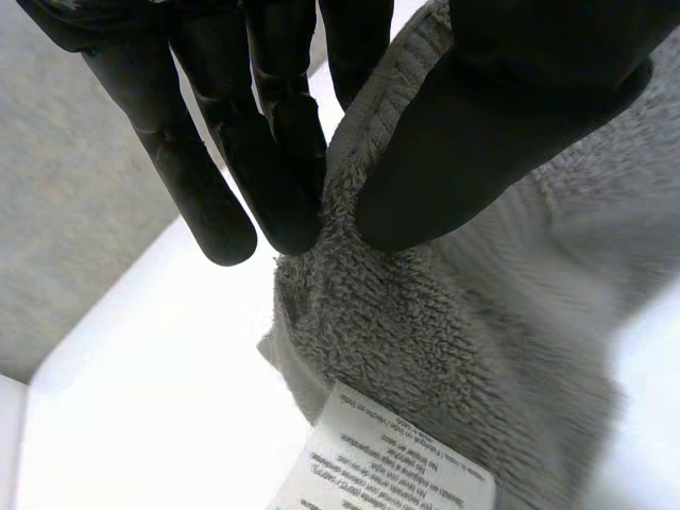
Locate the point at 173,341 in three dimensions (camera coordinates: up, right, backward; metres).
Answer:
(-0.092, -0.185, -0.459)

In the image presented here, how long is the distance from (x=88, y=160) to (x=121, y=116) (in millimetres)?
80

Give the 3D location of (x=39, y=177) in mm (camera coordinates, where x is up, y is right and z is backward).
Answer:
(111, -414, -568)

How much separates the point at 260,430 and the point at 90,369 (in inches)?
13.30

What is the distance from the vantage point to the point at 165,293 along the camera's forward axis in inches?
21.19

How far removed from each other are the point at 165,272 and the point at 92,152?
0.206 meters

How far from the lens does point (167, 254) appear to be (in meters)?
0.609

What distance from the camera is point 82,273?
630 millimetres

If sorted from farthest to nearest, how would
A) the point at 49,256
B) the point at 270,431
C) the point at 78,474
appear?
the point at 49,256 → the point at 78,474 → the point at 270,431

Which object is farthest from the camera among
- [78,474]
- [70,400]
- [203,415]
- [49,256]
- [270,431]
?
[49,256]

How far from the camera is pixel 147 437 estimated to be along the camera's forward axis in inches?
15.23

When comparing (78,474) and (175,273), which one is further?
(175,273)

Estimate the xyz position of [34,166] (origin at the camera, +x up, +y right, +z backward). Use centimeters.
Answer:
(12.6, -41.6, -56.1)

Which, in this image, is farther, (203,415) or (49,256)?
(49,256)

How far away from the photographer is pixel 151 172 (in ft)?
2.104

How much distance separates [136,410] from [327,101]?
459 millimetres

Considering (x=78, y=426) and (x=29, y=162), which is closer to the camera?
(x=78, y=426)

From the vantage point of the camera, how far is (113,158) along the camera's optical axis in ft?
1.999

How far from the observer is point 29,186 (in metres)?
0.565

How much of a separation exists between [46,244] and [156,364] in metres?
0.299

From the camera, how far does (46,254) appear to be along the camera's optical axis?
598mm

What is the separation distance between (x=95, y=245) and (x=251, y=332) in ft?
1.257

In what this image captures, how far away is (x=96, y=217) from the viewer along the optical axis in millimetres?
619
